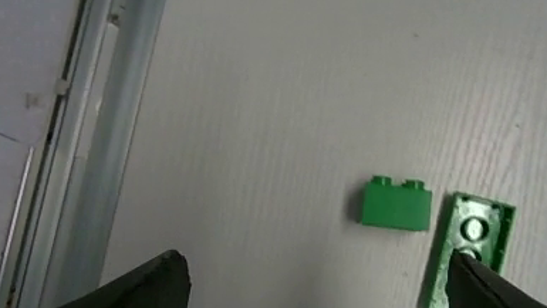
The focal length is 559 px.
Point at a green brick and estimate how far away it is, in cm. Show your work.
Position in the image: (395, 204)
Edge pixels: (360, 199), (430, 208)
Apparent span = √((430 - 360)² + (208 - 199)²) = 71 px
True span ≈ 3.3 cm
Depth = focal length × true span / apparent span = 559 × 3.3 / 71 = 26.0 cm
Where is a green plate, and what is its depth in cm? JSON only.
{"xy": [473, 229], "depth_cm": 28.7}
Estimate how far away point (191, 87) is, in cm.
29.2
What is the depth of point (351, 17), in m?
0.295
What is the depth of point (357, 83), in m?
0.293
